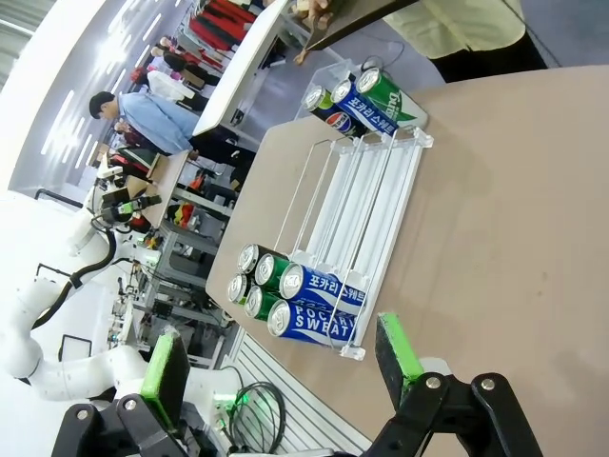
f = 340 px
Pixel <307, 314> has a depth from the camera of 46.8 centimeters.
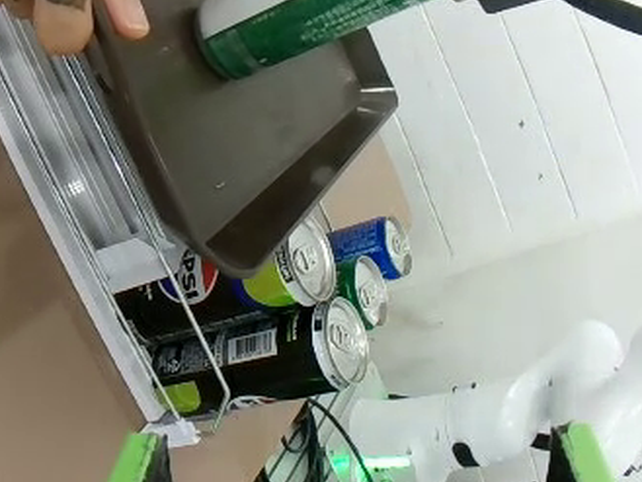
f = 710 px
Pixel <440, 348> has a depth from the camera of 220.4 centimeters.
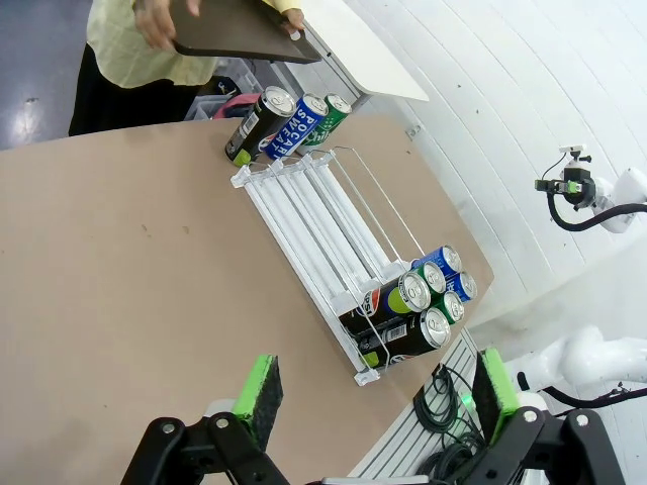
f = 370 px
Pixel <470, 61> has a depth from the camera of 171.2 centimeters.
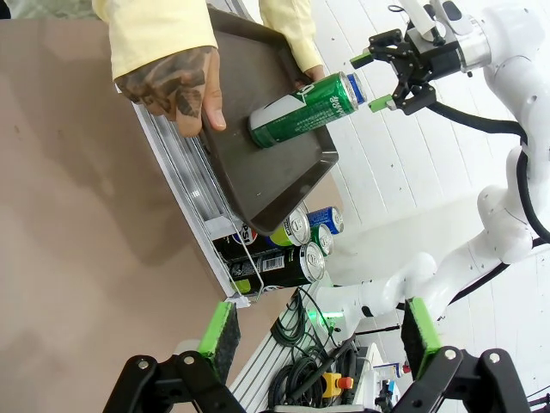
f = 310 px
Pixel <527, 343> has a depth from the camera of 148.6 centimeters.
